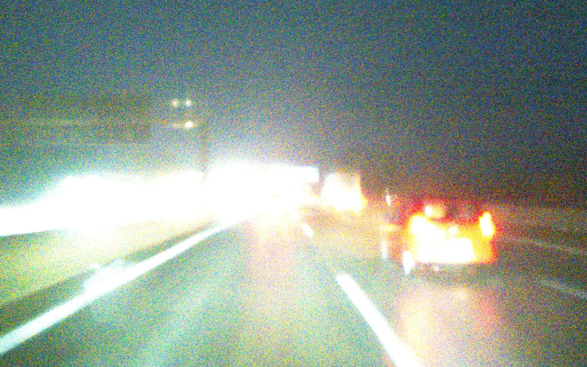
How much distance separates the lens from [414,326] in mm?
6891

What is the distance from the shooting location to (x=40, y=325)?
263 inches

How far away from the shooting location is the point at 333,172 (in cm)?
6332

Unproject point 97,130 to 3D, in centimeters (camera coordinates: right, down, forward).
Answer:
(-1354, -348, 4026)

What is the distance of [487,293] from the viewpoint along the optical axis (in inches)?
369

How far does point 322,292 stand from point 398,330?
112 inches

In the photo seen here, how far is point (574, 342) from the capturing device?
6381 millimetres

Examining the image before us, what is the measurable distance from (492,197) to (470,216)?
0.59 m

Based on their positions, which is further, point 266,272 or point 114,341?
point 266,272

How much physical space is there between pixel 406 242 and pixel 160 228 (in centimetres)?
1034

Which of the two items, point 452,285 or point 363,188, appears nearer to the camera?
point 452,285

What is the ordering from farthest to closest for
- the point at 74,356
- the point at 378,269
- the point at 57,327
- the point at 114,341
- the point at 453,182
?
the point at 378,269
the point at 453,182
the point at 57,327
the point at 114,341
the point at 74,356

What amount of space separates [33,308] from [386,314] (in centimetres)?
531

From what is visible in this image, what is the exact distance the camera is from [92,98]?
40.4m

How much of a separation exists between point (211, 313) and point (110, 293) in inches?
91.8

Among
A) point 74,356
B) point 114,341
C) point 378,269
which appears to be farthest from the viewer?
point 378,269

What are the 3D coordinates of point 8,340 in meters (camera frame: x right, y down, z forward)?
(-2.97, 1.56, 6.04)

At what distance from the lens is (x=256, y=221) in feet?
112

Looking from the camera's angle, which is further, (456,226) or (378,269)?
(378,269)

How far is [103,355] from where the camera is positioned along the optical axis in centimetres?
561

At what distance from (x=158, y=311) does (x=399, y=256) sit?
19.6 ft

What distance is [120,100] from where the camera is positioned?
40.4 meters

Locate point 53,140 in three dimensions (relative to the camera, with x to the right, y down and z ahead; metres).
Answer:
(-16.62, -2.87, 40.38)
